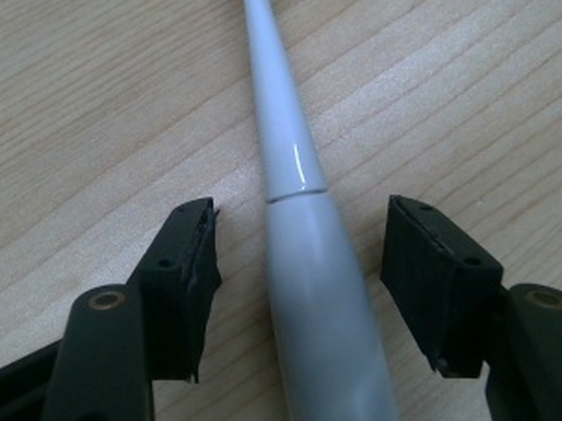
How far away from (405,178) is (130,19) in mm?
93

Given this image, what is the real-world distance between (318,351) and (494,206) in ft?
0.212

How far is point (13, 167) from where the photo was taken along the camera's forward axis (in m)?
0.112

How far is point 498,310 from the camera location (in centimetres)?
6.9

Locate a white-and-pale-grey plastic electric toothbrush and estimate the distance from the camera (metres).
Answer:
[303,234], 0.095 metres

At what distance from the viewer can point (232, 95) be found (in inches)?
4.56

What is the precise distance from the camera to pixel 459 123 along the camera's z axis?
0.382ft

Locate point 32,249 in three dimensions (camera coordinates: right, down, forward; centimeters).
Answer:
(-7.1, 1.1, 11.0)

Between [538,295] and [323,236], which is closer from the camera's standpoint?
[538,295]

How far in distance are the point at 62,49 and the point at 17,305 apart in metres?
0.076

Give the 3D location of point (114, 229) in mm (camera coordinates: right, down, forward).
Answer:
(-47, 5, 111)

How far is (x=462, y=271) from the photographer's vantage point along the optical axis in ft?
0.220

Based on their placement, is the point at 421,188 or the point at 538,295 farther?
the point at 421,188

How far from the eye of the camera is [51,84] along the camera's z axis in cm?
11.5

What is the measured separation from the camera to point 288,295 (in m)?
0.095

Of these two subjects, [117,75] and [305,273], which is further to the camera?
[117,75]

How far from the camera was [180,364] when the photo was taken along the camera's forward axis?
0.072 metres
